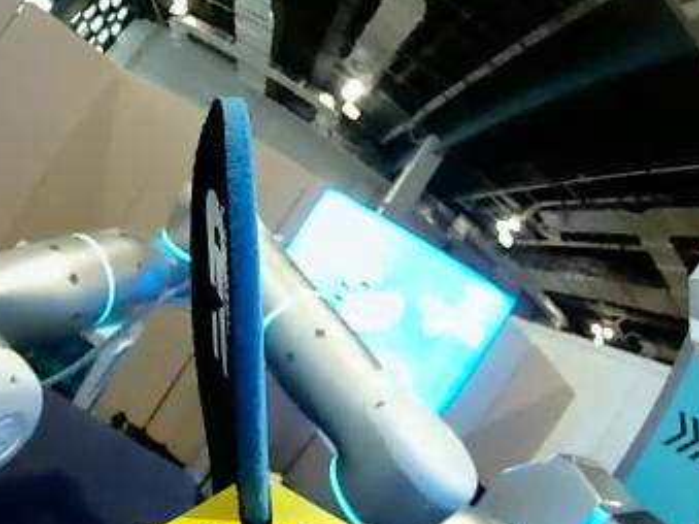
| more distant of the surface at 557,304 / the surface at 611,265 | The surface at 557,304. |
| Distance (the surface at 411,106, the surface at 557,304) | 455 cm. |
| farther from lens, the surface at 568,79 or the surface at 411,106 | The surface at 411,106. |
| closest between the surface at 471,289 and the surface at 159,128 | The surface at 471,289. |
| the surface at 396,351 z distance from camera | 185 cm. |
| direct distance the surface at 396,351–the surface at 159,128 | 182 cm. |
